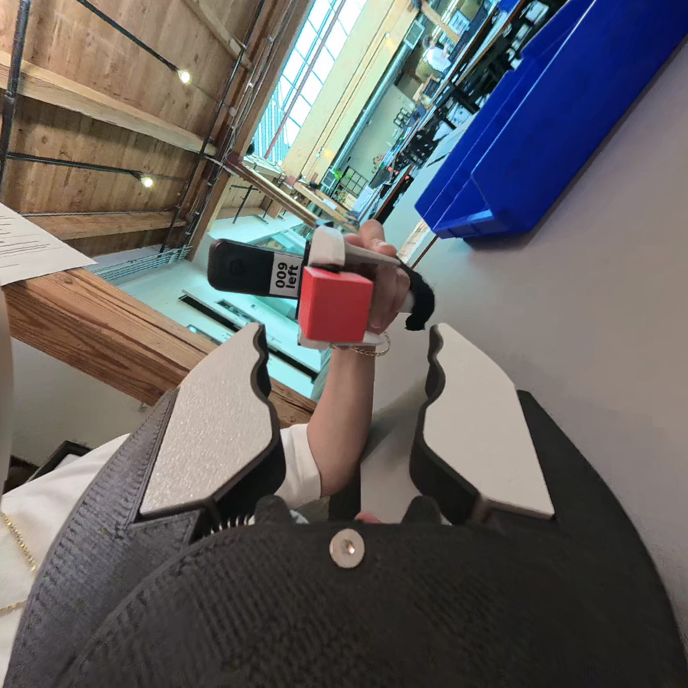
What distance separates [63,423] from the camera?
2.972 meters

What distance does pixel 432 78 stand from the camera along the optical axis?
4.815 metres

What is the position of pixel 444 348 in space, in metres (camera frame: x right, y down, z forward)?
(0.036, 0.001, 0.107)

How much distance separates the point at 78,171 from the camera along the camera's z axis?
10.078 feet

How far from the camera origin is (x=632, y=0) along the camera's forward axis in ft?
0.912

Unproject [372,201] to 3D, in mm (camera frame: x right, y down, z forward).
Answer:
(362, -1829, 3752)

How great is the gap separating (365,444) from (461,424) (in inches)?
13.53

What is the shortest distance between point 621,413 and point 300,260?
10.27 inches

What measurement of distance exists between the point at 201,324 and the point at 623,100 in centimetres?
468.9

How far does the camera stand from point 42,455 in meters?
2.847

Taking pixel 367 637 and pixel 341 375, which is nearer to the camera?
pixel 367 637

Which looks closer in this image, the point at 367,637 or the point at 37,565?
the point at 367,637

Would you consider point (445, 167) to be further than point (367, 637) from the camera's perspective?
Yes

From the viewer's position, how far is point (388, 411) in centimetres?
40.1

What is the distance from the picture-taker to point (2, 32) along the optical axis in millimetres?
1945

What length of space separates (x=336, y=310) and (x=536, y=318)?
0.212 m

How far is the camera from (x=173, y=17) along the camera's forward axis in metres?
2.920

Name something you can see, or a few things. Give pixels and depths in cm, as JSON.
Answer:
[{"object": "large blue box", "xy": [550, 140], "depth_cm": 31.1}]
